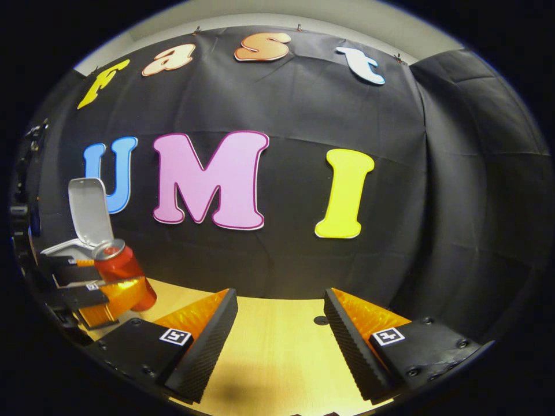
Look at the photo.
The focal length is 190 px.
Q1. What is the distance between the camera and point column 179, row 289? A rough figure will do. Answer in a sentence.
A1. The photo places point column 179, row 289 at a depth of 22 inches.

Q2. How far does point column 435, row 233 lie from the point of view of this shot? A rough figure will do. Answer in a sentence.
A2. Relative to the camera, point column 435, row 233 sits at a depth of 20 inches.

Q3. How far away from the viewer does point column 129, row 164 sit? A rough figure will do. Answer in a sentence.
A3. From where the picture was taken, point column 129, row 164 is about 17 inches away.

Q4. Find the real distance, not the image one, between point column 267, row 100 and point column 165, row 121. A rough figure will do. Answer in a sentence.
A4. Measured point to point, point column 267, row 100 and point column 165, row 121 are 13 inches apart.

Q5. what depth is point column 267, row 100 at
A rough figure will do. Answer in a sentence.
A5. The estimated depth of point column 267, row 100 from the camera is 18 inches.

Q6. is point column 277, row 141 further away than 8 inches from cam
(Y/N)
A6. Y.

Q7. What's the camera depth reading for point column 165, row 121? A rough figure will do. Answer in a sentence.
A7. The photo places point column 165, row 121 at a depth of 17 inches.

Q8. Check whether the distance from the camera to point column 263, row 186 is below 50 inches. (Y/N)
A8. Y.

